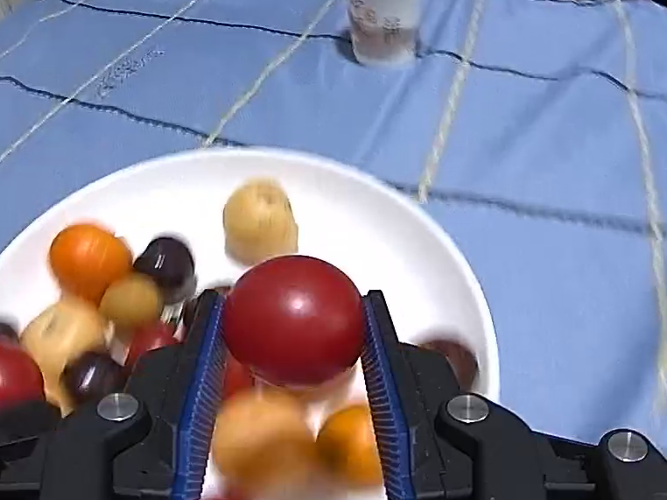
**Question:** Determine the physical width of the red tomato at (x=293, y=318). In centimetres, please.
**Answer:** About 3.0 cm across.

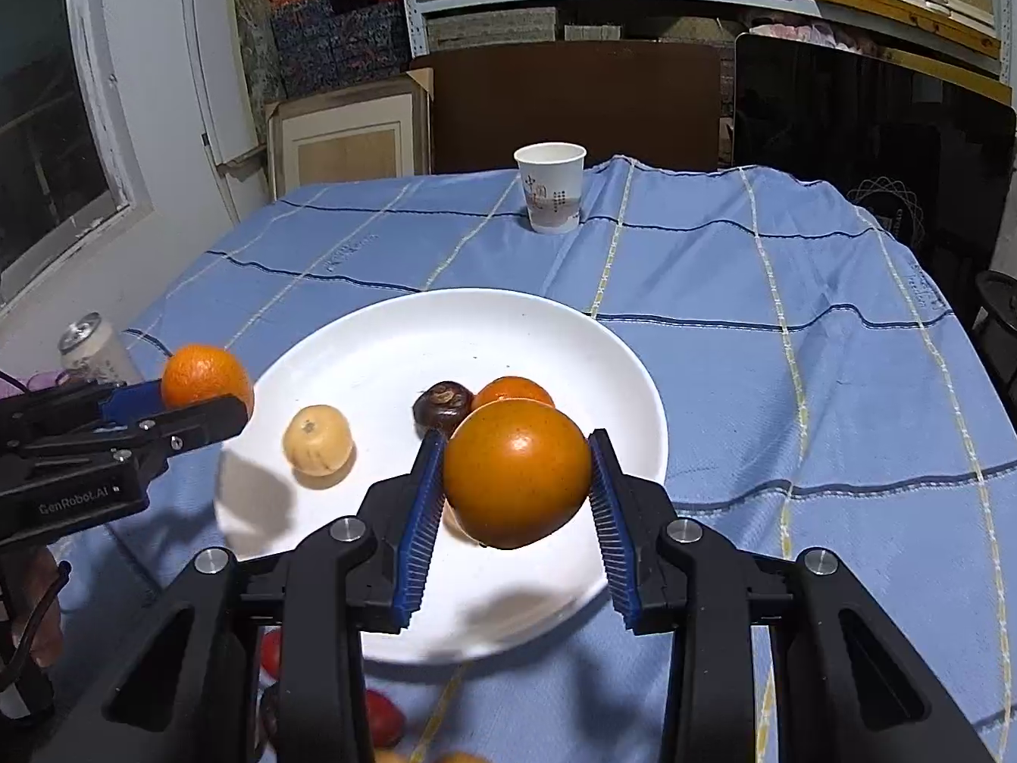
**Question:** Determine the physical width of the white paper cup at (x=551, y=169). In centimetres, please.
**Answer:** About 5.9 cm across.

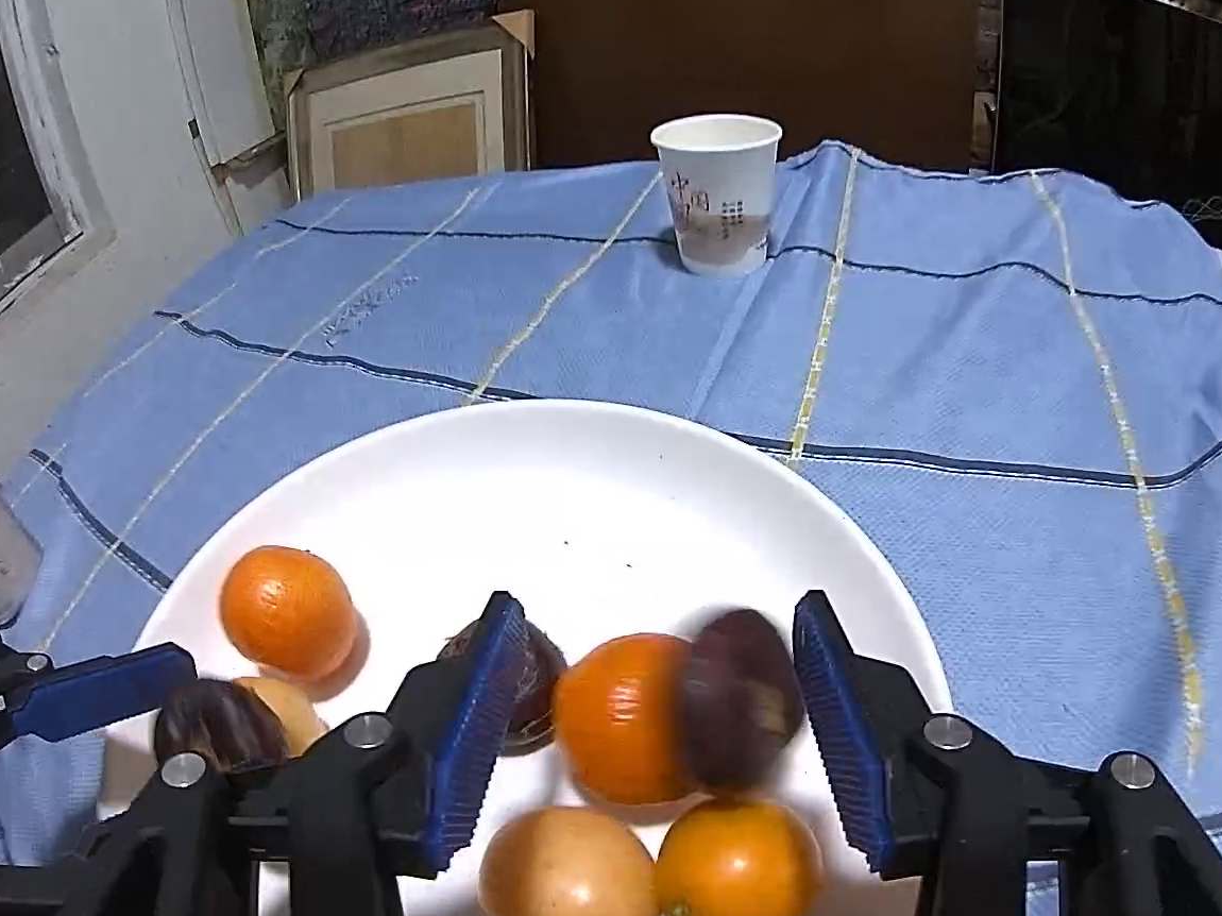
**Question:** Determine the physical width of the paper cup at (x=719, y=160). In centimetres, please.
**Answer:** About 5.9 cm across.

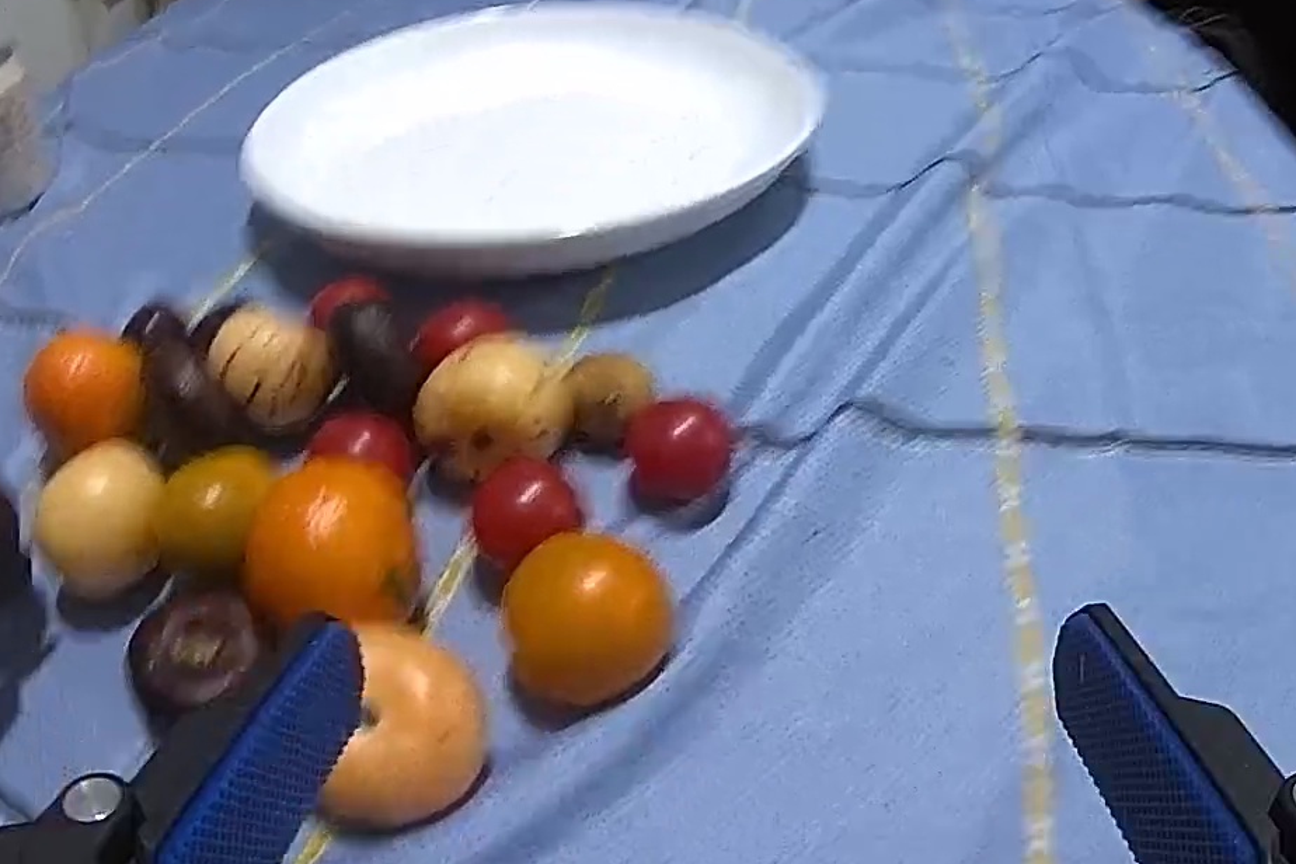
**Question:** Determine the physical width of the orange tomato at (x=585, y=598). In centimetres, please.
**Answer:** About 3.5 cm across.

